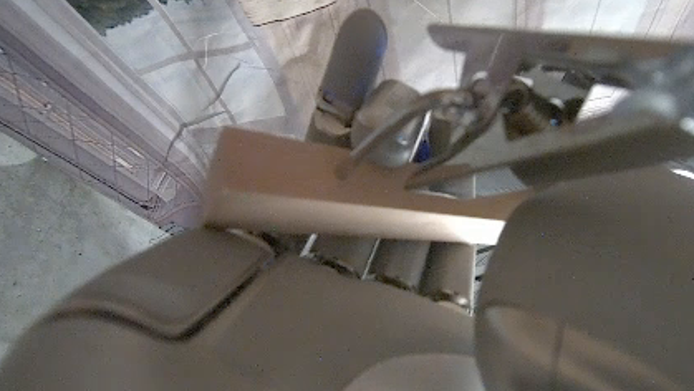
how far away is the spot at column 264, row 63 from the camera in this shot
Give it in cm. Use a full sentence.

From the lens, the spot at column 264, row 63 is about 54.7cm away.

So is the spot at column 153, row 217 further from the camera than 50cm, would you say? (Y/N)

Y

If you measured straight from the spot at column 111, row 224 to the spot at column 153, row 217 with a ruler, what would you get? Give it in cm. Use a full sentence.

The real-world distance between the spot at column 111, row 224 and the spot at column 153, row 217 is approximately 14.7cm.

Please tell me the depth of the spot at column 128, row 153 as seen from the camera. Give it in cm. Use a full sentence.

Seen from the camera, the spot at column 128, row 153 lies at a depth of 68.1cm.

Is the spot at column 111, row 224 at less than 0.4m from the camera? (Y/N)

N

